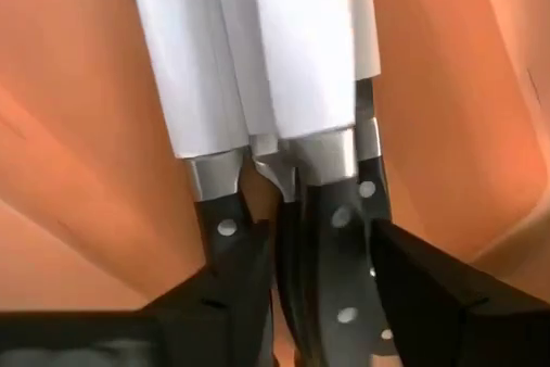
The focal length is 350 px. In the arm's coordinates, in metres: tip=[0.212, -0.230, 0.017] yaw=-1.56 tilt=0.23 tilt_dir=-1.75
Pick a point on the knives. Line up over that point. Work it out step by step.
Knives: pixel (286, 117)
Going straight down, the gripper lands at: (327, 232)
Offset right in the picture ~ -0.016 m
Offset up in the picture ~ 0.040 m
Picture right, in the arm's axes = (cos(yaw), sin(yaw)) = (cos(-1.56), sin(-1.56)) = (0.011, -1.000)
Picture up, in the arm's axes = (-sin(yaw), cos(yaw)) = (1.000, 0.011)
Move = offset right * picture right + offset up * picture up = -0.016 * (0.011, -1.000) + 0.040 * (1.000, 0.011) = (0.040, 0.016) m
Goal = tip + move = (0.212, -0.230) + (0.040, 0.016) = (0.252, -0.214) m
Length of the move = sqrt(0.040**2 + 0.016**2) = 0.043 m
Lined up before the move (within 0.02 m)? 0.043 >= 0.02, so no
